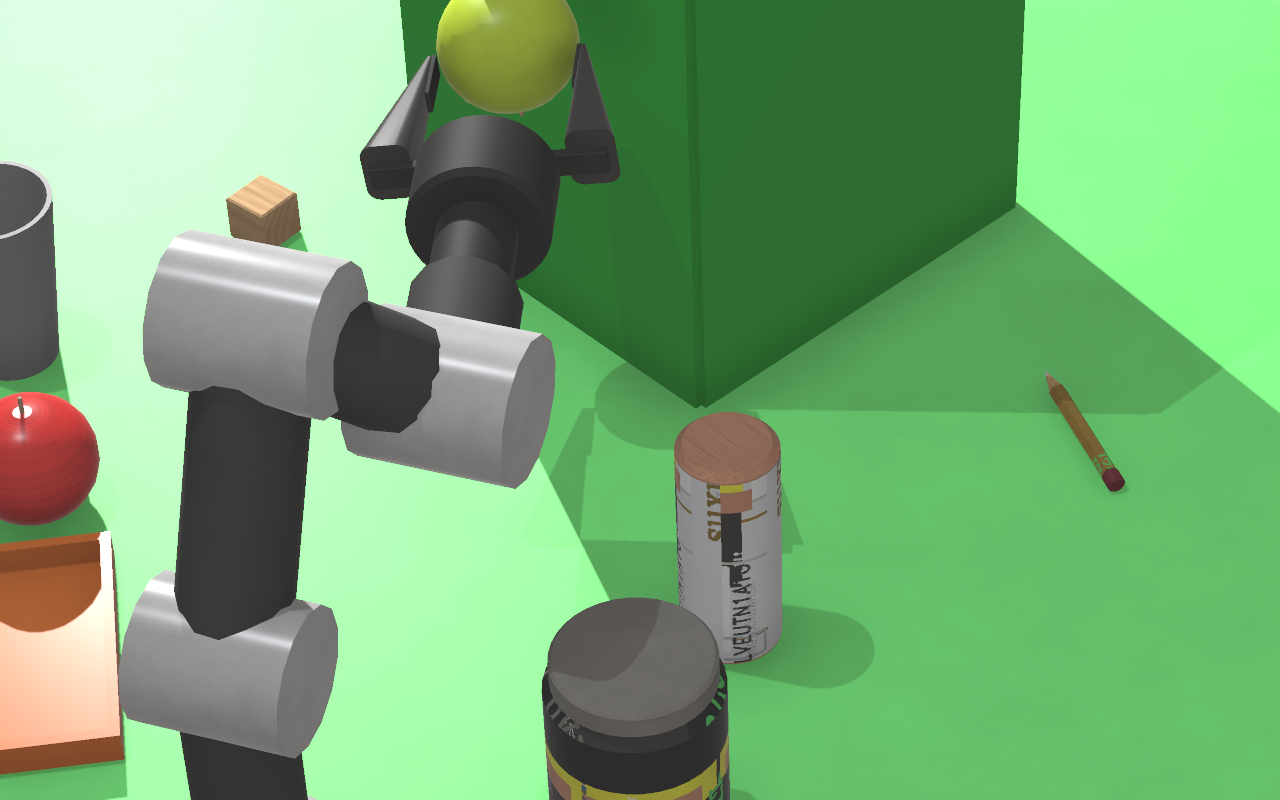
Operator: I'm trying to tell which is farther from the camera, the can located at (730, 531) or the block located at (263, 212).
Robot: The farther one is the block.
Operator: Give me the range from the camera to the pencil located at (1085, 435). In m, please.
Robot: Roughly 2.03 m from the viewpoint.
Operator: Report the depth value at point (412, 158). In m, please.
Robot: I'd estimate 1.85 m.
Operator: How much is the distance from the jar located at (636, 705) to the pencil located at (1085, 435)? In m, please.
Robot: It comes to 0.42 m.
Operator: Could you estimate how far the jar located at (636, 705) is from the camera? In m, please.
Robot: Somewhere near 1.71 m.
Operator: Give an estimate of the distance between the block located at (263, 212) and the can located at (730, 531). In m, please.
Robot: Close to 0.44 m.
Operator: What's the camera's distance to point (815, 43)? In m, please.
Robot: Approximately 1.97 m.
Operator: Along the viewing direction, how far away is point (735, 235)? In m, please.
Robot: 2.01 m.
